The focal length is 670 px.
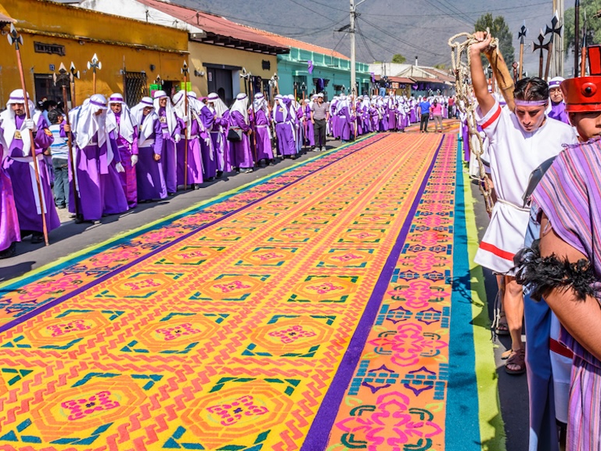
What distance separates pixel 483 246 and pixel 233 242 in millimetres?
3951

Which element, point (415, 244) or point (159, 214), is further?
point (159, 214)

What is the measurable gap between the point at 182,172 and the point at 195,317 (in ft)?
25.7

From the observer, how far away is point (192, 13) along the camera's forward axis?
27885 millimetres

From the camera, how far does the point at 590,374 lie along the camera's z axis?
1.69 m

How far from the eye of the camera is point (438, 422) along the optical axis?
10.8 feet

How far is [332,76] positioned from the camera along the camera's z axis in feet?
124

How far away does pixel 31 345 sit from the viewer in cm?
459

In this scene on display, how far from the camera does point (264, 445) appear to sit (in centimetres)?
318

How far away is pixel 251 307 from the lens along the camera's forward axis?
5.19 m

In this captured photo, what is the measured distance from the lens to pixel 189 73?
2157cm

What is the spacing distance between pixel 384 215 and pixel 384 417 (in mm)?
5589

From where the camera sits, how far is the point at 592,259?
165 centimetres

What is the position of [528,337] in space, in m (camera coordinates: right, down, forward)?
(0.77, 0.38, 2.22)

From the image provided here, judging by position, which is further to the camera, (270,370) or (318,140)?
(318,140)

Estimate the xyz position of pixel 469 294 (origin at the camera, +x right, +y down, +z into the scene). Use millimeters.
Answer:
(1357, 551, 5321)

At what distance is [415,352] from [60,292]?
10.7 feet

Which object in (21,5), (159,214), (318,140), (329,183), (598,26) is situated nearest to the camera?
(159,214)

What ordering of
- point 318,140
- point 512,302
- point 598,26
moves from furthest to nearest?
point 598,26, point 318,140, point 512,302

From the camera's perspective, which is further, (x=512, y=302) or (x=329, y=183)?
(x=329, y=183)

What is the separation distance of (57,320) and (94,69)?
5.99 meters

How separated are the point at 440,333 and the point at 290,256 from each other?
2532mm

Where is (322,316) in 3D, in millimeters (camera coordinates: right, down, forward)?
(160, 673, 4923)
